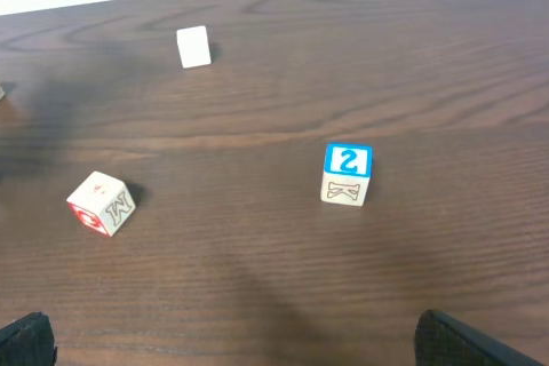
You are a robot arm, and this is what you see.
Input: Looking at the picture, what's the actual width of the block at (101, 200), in centimeters? Leave out the unit.
Output: 4.0
Input: Looking at the picture, what's the actual width of the plain pale cube at (192, 40), in centimeters? Leave out the unit.
Output: 3.1
Input: Work out how far the block at (101, 200) is from the plain pale cube at (192, 40). Answer in centimeters. Leave out the unit.
Output: 22.0
